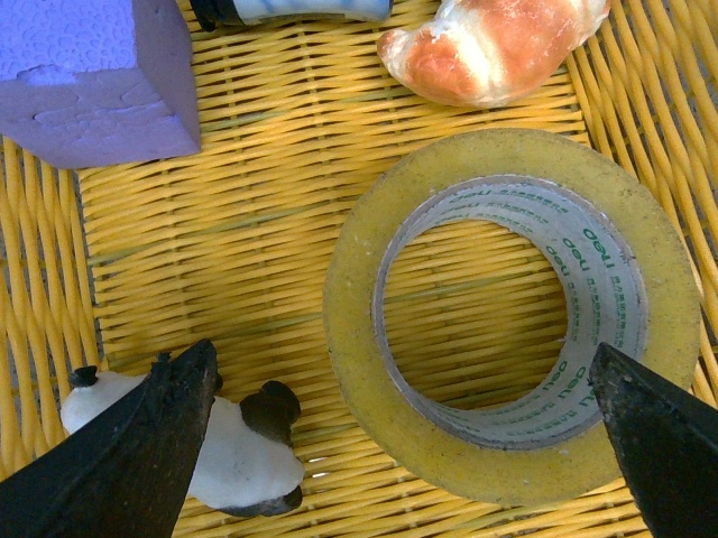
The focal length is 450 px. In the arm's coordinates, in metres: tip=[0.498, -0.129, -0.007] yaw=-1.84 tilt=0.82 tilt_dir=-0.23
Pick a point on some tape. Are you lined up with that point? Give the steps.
Tape: at (357, 336)
Going straight down, the gripper lands at: (396, 368)
Offset right in the picture ≈ -0.011 m
Offset up in the picture ≈ 0.008 m
Picture right, in the arm's axes = (cos(yaw), sin(yaw)) = (cos(-1.84), sin(-1.84)) = (-0.266, -0.964)
Picture up, in the arm's axes = (-sin(yaw), cos(yaw)) = (0.964, -0.266)
Move = offset right * picture right + offset up * picture up = -0.011 * (-0.266, -0.964) + 0.008 * (0.964, -0.266) = (0.011, 0.008) m
Goal = tip + move = (0.498, -0.129) + (0.011, 0.008) = (0.509, -0.121) m
Distance to move = sqrt(0.011^2 + 0.008^2) = 0.014 m
Lined up (within 0.02 m)? 0.014 < 0.02, so yes
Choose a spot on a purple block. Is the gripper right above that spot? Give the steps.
Purple block: at (90, 77)
Going straight down, the gripper lands at: (396, 368)
Offset right in the picture ≈ -0.089 m
Offset up in the picture ≈ 0.078 m
Picture right, in the arm's axes = (cos(yaw), sin(yaw)) = (cos(-1.84), sin(-1.84)) = (-0.266, -0.964)
Picture up, in the arm's axes = (-sin(yaw), cos(yaw)) = (0.964, -0.266)
Move = offset right * picture right + offset up * picture up = -0.089 * (-0.266, -0.964) + 0.078 * (0.964, -0.266) = (0.099, 0.065) m
Goal = tip + move = (0.498, -0.129) + (0.099, 0.065) = (0.597, -0.064) m
Distance to move = sqrt(0.099^2 + 0.065^2) = 0.118 m
Lined up (within 0.02 m)? 0.118 >= 0.02, so no
